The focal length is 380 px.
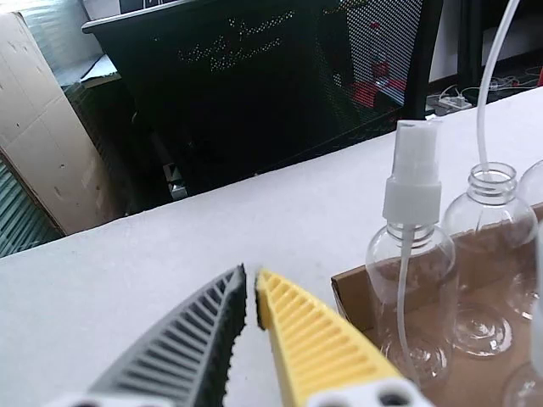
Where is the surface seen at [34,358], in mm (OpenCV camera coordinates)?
(-198, 128, 319)

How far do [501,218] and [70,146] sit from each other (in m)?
1.327

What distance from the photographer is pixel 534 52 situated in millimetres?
2073

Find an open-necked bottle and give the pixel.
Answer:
(491,242)

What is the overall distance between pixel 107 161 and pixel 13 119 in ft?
1.558

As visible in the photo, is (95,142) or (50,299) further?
(95,142)

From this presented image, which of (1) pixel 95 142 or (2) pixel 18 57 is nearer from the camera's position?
(2) pixel 18 57

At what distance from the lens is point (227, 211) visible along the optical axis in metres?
0.424

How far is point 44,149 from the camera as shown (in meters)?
1.104

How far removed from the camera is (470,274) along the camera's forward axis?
0.223 m

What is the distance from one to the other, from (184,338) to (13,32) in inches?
54.40

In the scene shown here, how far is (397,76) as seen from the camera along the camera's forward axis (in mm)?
638

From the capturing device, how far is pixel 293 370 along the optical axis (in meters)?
0.092

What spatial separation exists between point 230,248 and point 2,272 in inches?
11.23

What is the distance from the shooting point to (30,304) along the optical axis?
1.250 ft

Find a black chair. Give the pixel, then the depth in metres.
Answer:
[255, 94], 0.606 metres

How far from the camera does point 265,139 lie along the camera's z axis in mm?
666

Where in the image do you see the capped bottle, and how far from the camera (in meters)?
(411,255), 0.176 meters

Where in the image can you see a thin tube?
[483,95]

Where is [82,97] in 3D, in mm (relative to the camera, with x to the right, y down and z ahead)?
(-721, -407, 1459)

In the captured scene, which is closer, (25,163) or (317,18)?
(317,18)
